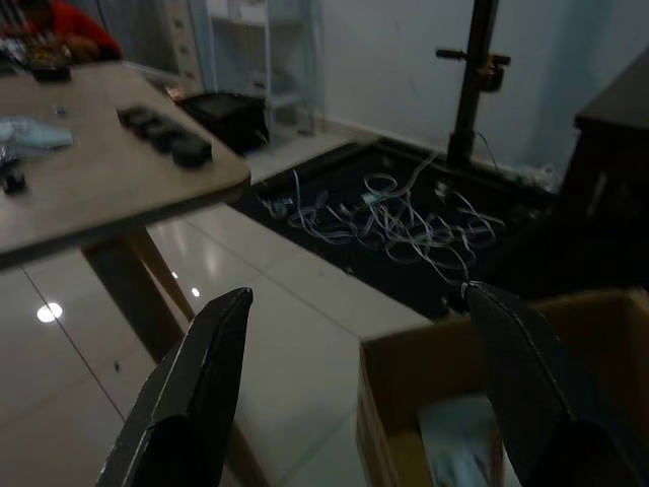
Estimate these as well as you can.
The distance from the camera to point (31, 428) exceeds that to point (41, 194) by 53.2cm.
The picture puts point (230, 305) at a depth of 9.6cm.
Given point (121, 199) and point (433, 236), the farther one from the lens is point (433, 236).
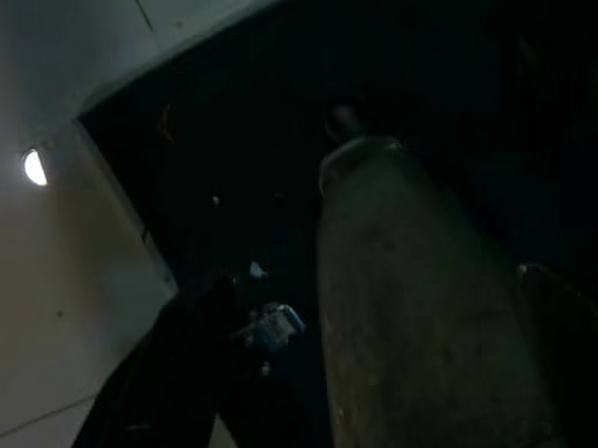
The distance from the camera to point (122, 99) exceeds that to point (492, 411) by 47.7cm.
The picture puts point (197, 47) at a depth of 56.1cm.
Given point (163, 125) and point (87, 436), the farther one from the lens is point (163, 125).
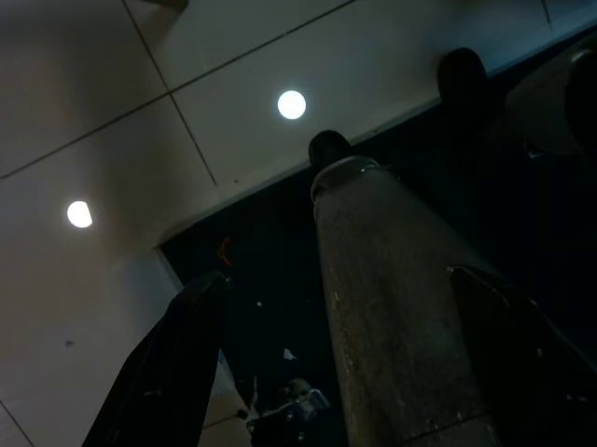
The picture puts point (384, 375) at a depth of 11.1cm.
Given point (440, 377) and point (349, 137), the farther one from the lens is point (349, 137).
